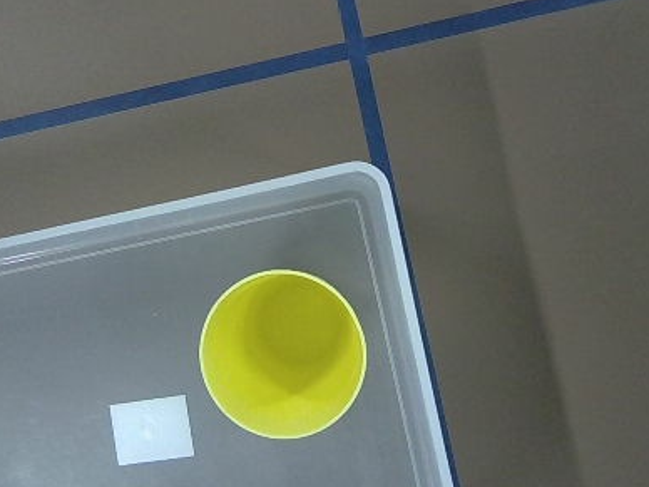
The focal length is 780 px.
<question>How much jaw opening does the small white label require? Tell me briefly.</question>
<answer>Width-wise, the small white label comes in at 0.043m.</answer>
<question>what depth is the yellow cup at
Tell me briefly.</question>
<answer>From where the picture was taken, the yellow cup is about 0.435m away.</answer>
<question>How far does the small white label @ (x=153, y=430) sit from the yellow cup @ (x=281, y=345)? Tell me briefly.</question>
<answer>The distance from the yellow cup @ (x=281, y=345) to the small white label @ (x=153, y=430) is 0.090m.</answer>
